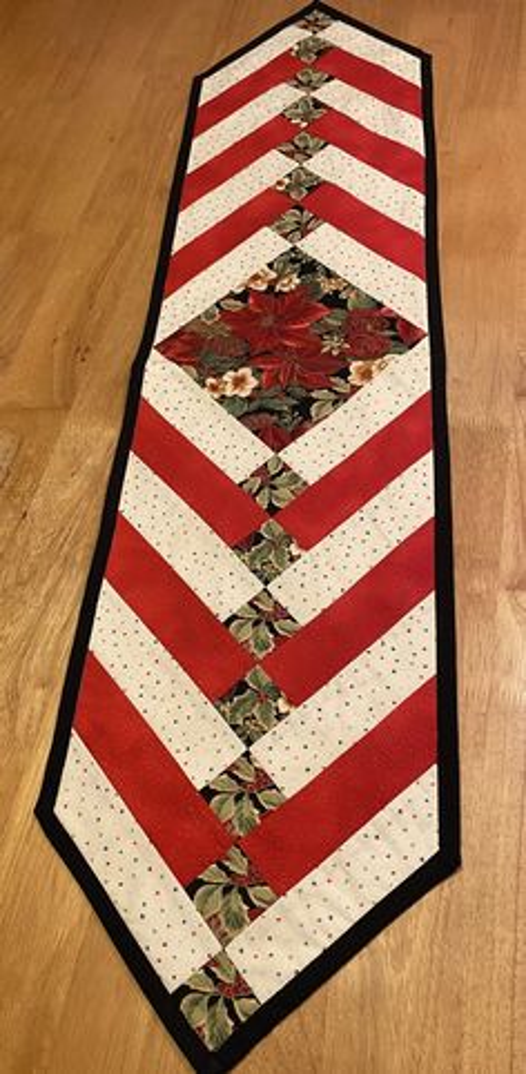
true distance the point at (121, 313) to the cream fabric stripe at (132, 870) (m): 0.60
the cream fabric stripe at (132, 870) depth value (m): 1.33
spatial distance the point at (297, 725) to the red fabric stripe at (148, 776) (m): 0.13
